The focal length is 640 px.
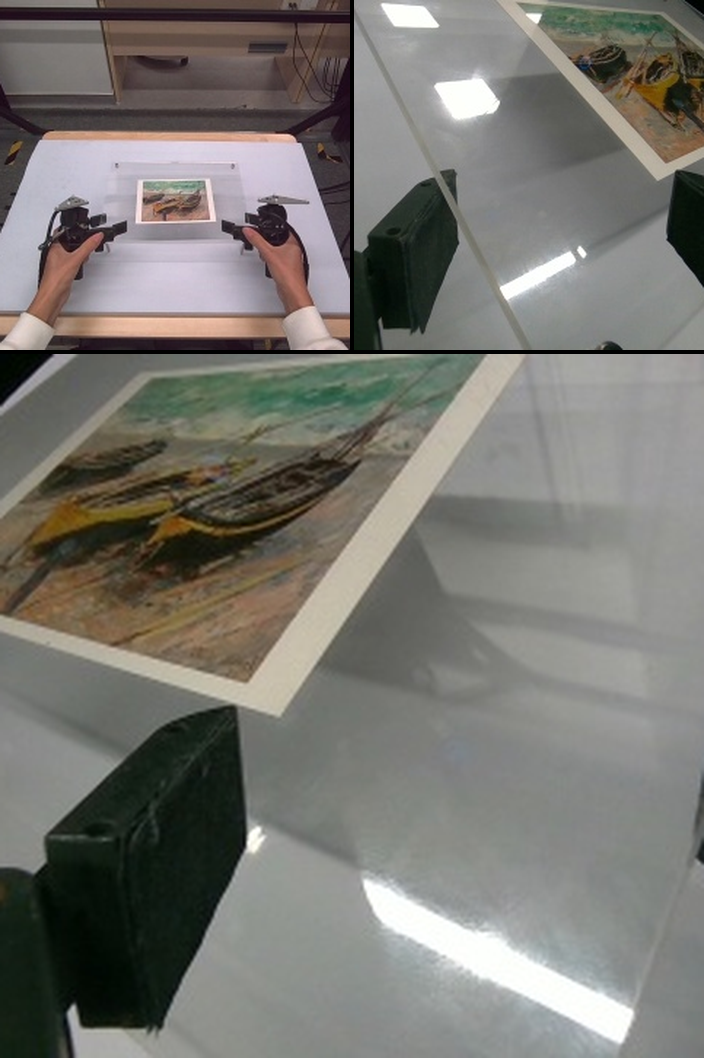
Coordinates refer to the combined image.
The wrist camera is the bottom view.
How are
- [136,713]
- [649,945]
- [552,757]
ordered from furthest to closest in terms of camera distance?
[136,713] > [552,757] > [649,945]

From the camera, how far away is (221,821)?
0.091 metres

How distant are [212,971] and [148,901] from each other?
0.343ft

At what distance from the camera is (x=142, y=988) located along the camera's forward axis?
7.2 centimetres

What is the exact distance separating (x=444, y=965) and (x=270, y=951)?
1.82 inches

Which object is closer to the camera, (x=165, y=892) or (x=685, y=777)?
(x=165, y=892)

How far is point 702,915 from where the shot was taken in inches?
4.79

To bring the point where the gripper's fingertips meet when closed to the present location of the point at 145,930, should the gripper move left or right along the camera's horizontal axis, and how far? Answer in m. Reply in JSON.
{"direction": "left", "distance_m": 0.043}

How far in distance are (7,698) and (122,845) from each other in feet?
0.814

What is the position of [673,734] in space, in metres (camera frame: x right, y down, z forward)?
(0.076, 0.007, 0.144)

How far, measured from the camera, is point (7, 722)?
0.895 ft

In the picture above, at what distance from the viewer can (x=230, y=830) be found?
0.310 ft

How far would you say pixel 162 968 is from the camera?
0.248 feet

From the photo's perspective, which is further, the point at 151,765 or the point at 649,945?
the point at 649,945

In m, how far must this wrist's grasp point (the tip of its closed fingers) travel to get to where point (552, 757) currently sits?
0.053

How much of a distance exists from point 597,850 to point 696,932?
26 mm

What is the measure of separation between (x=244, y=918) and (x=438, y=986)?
5.7 centimetres

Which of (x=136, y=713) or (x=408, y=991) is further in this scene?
(x=136, y=713)

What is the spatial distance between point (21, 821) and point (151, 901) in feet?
0.609

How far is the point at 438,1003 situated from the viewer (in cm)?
13.6

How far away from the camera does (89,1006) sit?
0.073 m

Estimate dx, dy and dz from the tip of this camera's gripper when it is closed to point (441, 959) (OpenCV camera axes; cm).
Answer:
(0.0, 4.8, 3.0)

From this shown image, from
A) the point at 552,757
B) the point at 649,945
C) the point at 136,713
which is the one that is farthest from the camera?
the point at 136,713

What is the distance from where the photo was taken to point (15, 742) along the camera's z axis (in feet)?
0.860

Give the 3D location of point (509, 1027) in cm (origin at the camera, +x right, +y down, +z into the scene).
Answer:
(3.2, 6.5, 12.6)

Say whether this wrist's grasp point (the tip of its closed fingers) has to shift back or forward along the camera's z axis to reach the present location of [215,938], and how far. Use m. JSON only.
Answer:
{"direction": "forward", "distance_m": 0.059}

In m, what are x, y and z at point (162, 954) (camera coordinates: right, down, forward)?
(-0.021, 0.029, 0.075)
